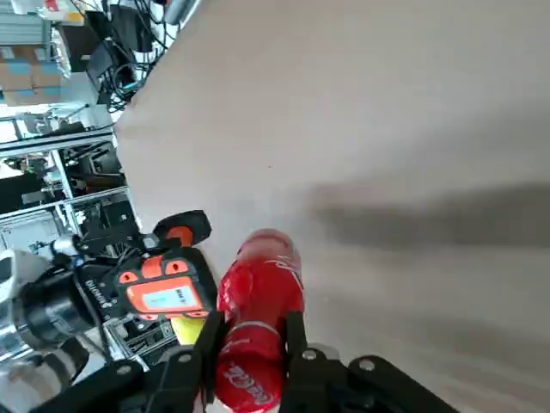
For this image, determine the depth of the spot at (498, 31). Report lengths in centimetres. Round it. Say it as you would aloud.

Twenty-five centimetres.

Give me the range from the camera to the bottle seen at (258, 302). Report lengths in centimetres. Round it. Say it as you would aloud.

Fifteen centimetres.

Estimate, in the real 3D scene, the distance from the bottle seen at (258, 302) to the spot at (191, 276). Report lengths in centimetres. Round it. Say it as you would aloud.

Sixteen centimetres.

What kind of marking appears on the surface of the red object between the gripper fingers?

White cursive lettering

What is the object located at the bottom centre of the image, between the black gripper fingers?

It is a red bottle.

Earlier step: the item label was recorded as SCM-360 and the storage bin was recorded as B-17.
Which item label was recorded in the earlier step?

The recorded item label was SCM-360.

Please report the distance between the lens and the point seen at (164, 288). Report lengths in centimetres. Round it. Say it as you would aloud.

Thirty-one centimetres.

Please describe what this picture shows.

The picture shows a red bottle between black gripper fingers over a plain pale surface, with robotic equipment, cables, metal framing and cardboard boxes along the left side.

